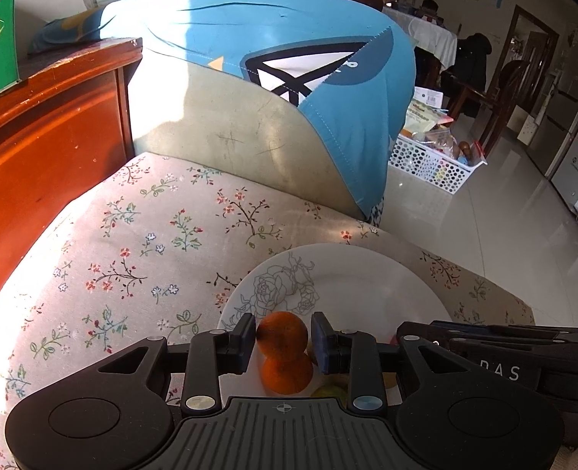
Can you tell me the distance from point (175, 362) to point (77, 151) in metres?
0.288

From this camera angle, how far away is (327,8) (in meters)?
0.188

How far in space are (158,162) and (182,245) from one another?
0.139 meters

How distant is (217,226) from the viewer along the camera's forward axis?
0.903ft

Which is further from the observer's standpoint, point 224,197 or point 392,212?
point 392,212

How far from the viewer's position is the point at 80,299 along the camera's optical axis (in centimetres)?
19.7

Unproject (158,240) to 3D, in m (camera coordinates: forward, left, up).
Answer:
(0.254, 0.125, -0.004)

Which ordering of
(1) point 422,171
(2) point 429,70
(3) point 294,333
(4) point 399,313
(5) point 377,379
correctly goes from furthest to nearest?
(2) point 429,70 > (1) point 422,171 > (4) point 399,313 > (3) point 294,333 > (5) point 377,379

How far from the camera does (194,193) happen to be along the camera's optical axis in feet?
0.983

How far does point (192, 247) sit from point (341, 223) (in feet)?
0.499

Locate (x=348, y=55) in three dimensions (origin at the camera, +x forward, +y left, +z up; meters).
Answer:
(0.206, -0.051, 0.154)

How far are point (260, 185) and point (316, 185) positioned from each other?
62mm

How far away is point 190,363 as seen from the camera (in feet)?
0.257

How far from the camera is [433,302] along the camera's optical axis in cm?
23.7

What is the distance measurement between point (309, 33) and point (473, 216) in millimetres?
1123

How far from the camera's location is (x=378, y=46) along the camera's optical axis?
194 mm

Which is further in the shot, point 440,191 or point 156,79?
point 440,191

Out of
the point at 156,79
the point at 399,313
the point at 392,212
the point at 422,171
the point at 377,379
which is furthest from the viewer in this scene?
the point at 422,171

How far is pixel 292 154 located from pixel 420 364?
9.86 inches

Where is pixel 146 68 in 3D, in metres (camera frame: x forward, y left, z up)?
(0.270, 0.170, 0.204)

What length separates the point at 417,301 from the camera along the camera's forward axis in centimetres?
23.9

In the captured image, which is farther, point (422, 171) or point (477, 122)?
point (477, 122)

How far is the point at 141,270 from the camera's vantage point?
22.9 centimetres
